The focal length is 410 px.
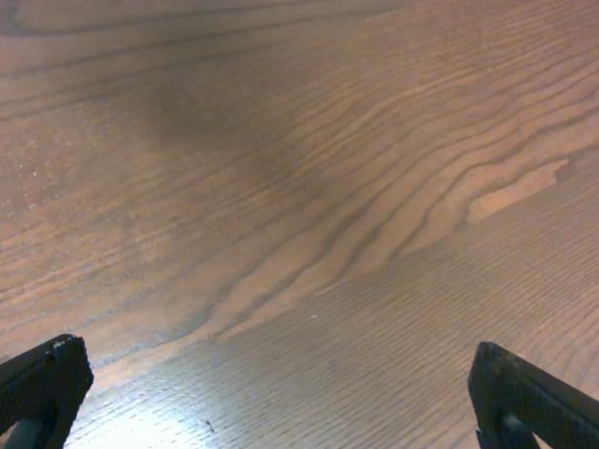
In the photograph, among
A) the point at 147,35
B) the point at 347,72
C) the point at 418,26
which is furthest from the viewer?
the point at 418,26

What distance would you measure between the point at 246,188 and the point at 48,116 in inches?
5.67

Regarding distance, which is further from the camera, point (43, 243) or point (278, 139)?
point (278, 139)

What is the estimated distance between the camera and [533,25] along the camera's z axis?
38.8 centimetres

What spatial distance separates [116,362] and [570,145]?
1.409 ft

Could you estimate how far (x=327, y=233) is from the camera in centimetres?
31.4

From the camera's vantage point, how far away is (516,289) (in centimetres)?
36.1

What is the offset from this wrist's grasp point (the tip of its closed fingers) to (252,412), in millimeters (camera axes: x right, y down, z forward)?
(-27, 100, 193)

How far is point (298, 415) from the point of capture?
297 millimetres

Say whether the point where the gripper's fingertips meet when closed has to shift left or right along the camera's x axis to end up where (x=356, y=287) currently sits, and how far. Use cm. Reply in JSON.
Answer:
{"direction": "right", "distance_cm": 5.0}

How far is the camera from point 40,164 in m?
0.259

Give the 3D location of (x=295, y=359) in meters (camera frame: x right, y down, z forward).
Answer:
(-0.004, 0.100, 0.300)

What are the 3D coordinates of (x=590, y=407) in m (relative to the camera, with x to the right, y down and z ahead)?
(0.047, 0.030, 0.069)

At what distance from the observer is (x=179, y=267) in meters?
0.280

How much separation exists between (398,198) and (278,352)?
0.153m

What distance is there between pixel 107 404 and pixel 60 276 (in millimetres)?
91

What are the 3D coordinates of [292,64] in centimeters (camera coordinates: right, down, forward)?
(-0.6, -12.6, 31.6)

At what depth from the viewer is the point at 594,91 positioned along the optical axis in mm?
404

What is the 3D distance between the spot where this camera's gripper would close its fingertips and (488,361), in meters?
0.050

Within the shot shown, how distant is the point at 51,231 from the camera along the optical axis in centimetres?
25.8

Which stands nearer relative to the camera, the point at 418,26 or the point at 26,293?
the point at 26,293

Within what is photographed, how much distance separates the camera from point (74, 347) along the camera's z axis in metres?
0.088

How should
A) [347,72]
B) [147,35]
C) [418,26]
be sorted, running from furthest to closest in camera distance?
[418,26], [347,72], [147,35]

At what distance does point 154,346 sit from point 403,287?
0.637ft

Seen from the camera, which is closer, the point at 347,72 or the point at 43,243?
the point at 43,243

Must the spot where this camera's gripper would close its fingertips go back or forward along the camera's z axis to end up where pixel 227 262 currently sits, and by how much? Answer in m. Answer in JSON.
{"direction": "forward", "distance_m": 0.196}

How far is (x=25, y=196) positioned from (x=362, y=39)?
0.281 meters
